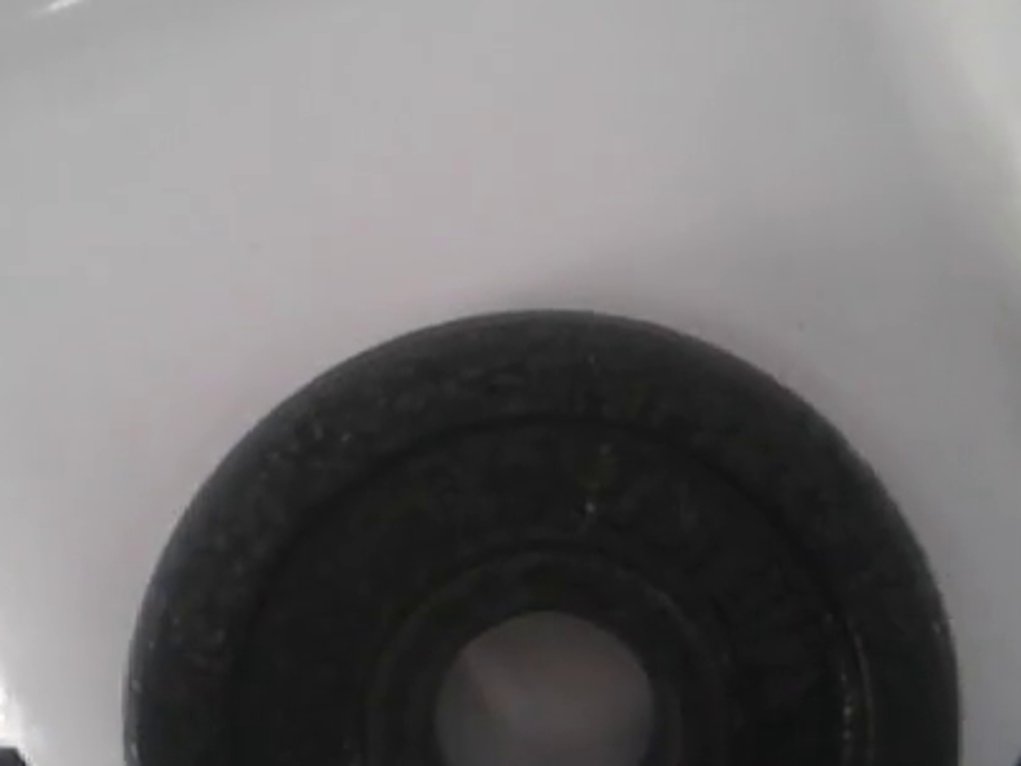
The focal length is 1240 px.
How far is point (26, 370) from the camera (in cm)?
16.1
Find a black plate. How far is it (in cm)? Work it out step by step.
Location: (544, 724)
Opposite edges: (130, 726), (956, 726)
Apparent span = 956 - 130 = 826 px
Actual span: about 9.5 cm
Distance from the camera = focal length * actual span / apparent span = 1240 * 9.5 / 826 = 14.3 cm
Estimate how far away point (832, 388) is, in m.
0.161
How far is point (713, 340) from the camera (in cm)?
16.1
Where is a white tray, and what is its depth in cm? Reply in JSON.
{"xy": [211, 256], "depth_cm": 16.1}
